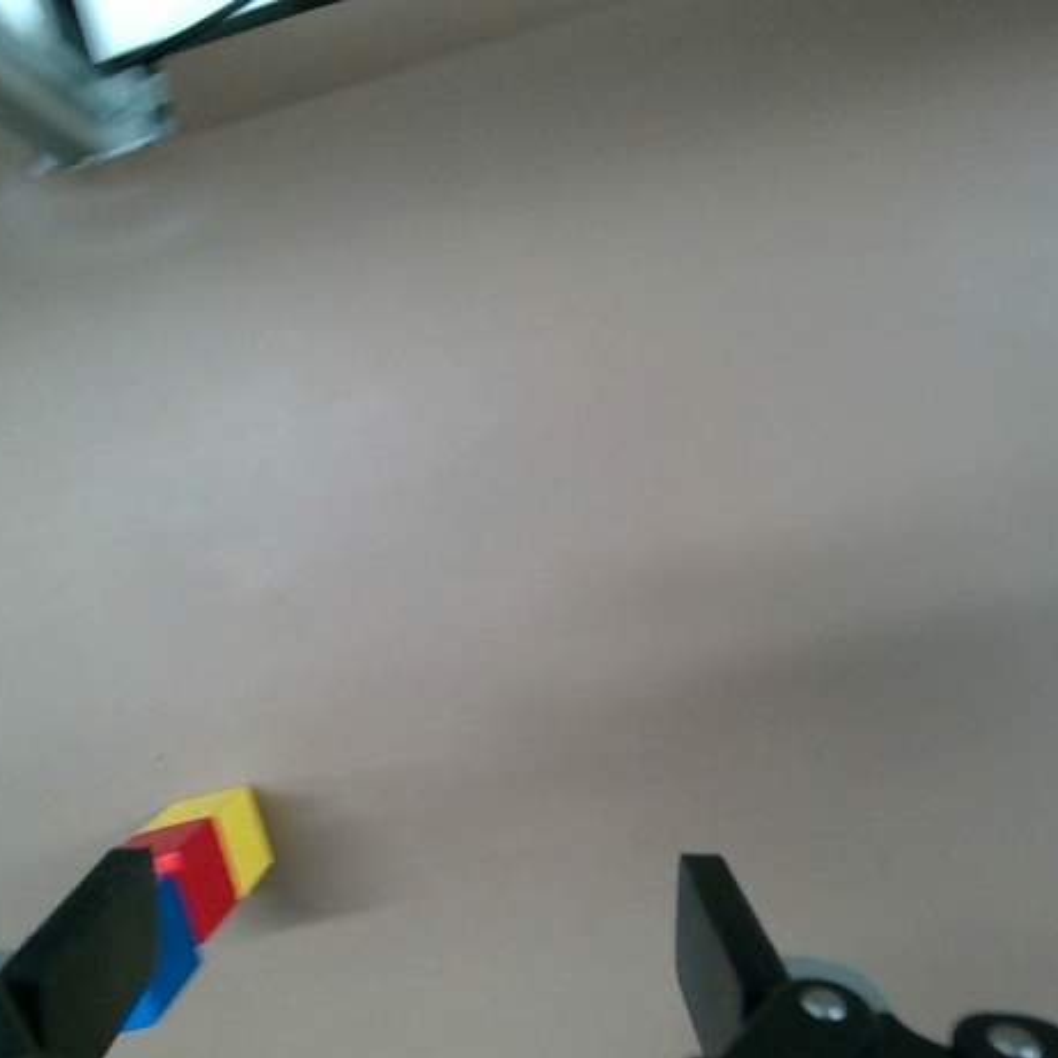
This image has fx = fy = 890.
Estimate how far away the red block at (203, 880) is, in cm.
46.2
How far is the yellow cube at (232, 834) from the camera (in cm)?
51.7
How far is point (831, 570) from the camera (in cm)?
47.3
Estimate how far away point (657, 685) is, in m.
0.488
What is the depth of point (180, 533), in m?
0.510
